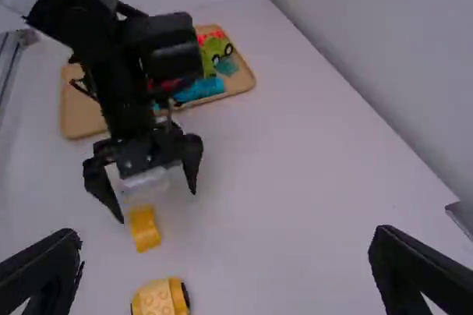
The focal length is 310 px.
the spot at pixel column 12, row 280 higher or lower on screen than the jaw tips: Lower.
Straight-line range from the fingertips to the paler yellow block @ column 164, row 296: 27.5 centimetres.
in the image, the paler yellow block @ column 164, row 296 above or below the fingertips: Below.
